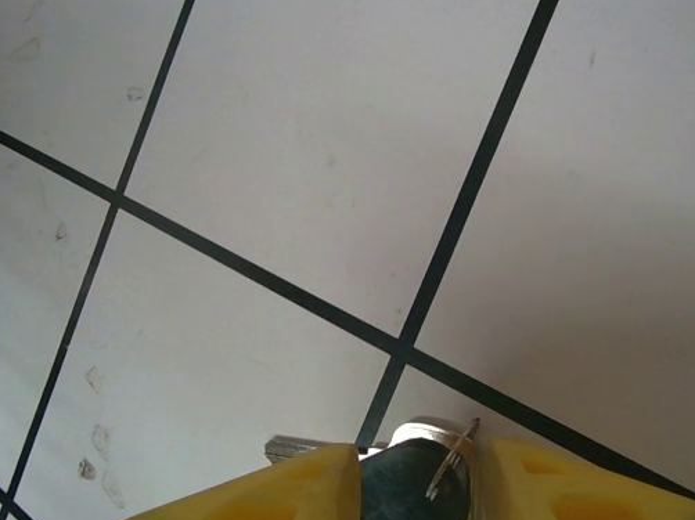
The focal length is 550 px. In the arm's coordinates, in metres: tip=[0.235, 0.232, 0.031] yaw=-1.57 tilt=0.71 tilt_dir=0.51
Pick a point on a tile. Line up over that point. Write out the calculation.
Tile: at (341, 68)
Spot straight below the gripper: (445, 457)
Error right in the picture: about -0.026 m
Error up in the picture: about 0.087 m
Picture right, in the arm's axes = (cos(yaw), sin(yaw)) = (cos(-1.57), sin(-1.57)) = (0.001, -1.000)
Picture up, in the arm's axes = (-sin(yaw), cos(yaw)) = (1.000, 0.001)
Move = error right * picture right + error up * picture up = -0.026 * (0.001, -1.000) + 0.087 * (1.000, 0.001) = (0.087, 0.026) m
Goal = tip + move = (0.235, 0.232) + (0.087, 0.026) = (0.322, 0.258) m
Distance to move = sqrt(0.087^2 + 0.026^2) = 0.091 m
Lined up before moving (within 0.02 m)? 0.091 >= 0.02, so no
